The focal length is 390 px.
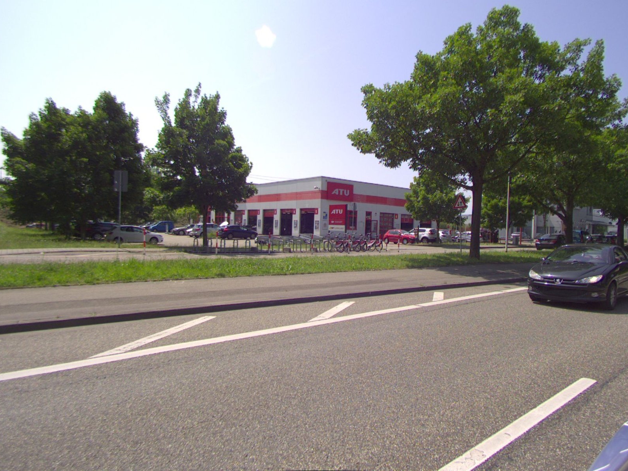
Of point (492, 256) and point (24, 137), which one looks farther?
point (24, 137)

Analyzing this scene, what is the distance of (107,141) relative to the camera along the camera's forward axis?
81.2 feet

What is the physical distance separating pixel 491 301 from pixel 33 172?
24.7m

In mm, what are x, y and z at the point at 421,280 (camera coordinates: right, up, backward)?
(3189, -1287, -11485)

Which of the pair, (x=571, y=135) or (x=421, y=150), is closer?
(x=571, y=135)

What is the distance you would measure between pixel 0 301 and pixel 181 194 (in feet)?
44.1

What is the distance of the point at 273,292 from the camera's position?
9.05 metres

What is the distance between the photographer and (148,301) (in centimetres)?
773

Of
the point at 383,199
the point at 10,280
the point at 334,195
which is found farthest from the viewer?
the point at 383,199

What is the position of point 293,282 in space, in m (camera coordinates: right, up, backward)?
(-0.54, -1.21, -10.51)

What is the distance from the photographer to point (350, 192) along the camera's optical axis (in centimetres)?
4722

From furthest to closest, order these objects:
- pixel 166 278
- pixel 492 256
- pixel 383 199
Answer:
pixel 383 199
pixel 492 256
pixel 166 278

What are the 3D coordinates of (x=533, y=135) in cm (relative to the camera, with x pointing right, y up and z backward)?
(966, 423, -1681)

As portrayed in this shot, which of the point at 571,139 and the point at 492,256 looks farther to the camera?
the point at 492,256

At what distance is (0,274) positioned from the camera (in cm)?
876

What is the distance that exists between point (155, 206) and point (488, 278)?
673 inches

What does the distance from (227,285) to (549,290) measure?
24.3 ft

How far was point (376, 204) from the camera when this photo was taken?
1985 inches

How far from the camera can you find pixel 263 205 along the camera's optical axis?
181ft

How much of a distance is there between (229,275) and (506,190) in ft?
70.6

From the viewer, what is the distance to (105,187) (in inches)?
920

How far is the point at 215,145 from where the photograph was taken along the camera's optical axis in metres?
21.0

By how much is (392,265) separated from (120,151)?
748 inches
